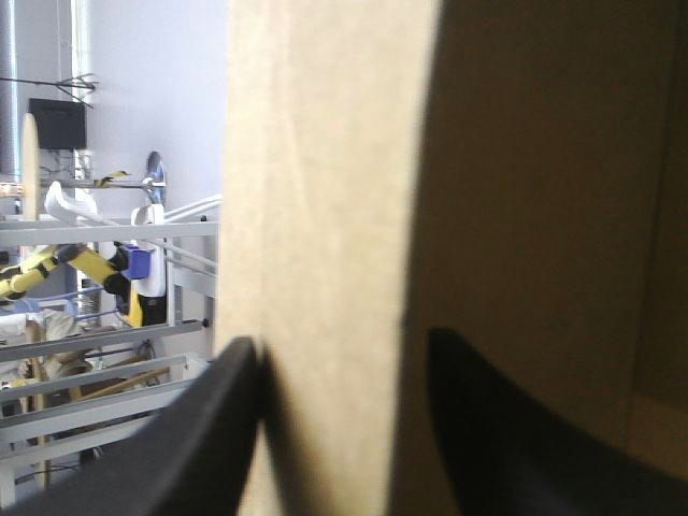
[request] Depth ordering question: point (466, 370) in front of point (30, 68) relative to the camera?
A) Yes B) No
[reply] A
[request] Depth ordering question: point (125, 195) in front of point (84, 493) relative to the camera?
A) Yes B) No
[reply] B
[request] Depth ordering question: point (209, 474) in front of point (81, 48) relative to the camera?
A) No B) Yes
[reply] B
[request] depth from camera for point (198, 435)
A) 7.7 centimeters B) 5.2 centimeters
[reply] A
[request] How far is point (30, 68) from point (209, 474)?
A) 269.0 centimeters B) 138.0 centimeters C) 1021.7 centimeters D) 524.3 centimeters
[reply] D
